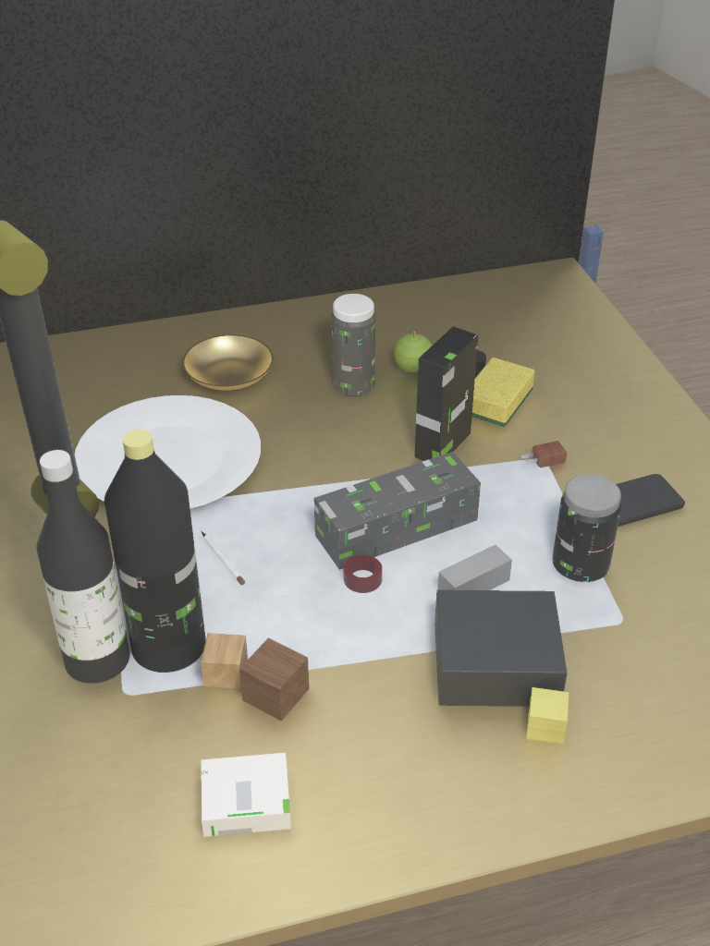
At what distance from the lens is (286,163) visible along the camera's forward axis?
1.834 metres

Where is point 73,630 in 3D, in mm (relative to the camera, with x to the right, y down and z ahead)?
(-309, 173, 1303)

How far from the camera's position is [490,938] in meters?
2.069

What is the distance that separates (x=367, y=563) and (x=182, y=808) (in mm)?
399

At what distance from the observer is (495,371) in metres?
1.767

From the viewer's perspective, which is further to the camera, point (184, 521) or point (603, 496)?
point (603, 496)

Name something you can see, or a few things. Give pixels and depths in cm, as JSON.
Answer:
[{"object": "box", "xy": [496, 647], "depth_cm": 132.2}]

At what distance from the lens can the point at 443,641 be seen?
52.31 inches

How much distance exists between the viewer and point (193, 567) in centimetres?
130.9

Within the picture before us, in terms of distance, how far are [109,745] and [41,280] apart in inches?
19.94

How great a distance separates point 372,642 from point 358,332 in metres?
0.499

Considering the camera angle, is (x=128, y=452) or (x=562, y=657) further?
(x=562, y=657)

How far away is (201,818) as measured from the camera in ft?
3.903

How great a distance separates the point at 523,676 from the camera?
130.0 cm

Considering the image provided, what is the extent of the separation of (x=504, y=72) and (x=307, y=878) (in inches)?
49.18

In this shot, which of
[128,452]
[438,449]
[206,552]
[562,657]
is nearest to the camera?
[128,452]

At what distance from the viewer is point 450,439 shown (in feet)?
5.425

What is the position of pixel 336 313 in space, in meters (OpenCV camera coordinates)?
(-0.027, -0.228, 1.699)
